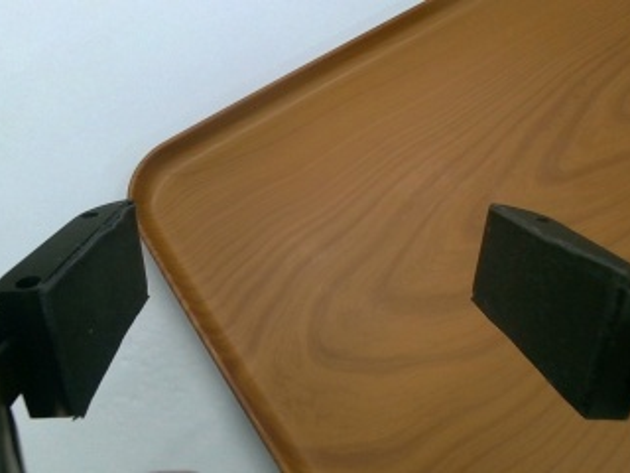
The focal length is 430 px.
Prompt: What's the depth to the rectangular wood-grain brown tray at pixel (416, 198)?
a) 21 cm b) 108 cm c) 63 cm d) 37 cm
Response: a

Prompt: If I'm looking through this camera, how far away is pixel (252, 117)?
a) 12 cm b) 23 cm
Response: b

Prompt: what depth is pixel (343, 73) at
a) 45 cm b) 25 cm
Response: b

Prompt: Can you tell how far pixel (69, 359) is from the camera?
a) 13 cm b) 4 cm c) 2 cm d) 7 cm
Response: d

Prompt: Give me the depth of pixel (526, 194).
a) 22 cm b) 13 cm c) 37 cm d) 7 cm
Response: a

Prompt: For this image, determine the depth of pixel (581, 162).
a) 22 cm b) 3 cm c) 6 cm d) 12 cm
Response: a

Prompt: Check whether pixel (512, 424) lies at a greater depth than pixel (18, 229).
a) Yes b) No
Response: b

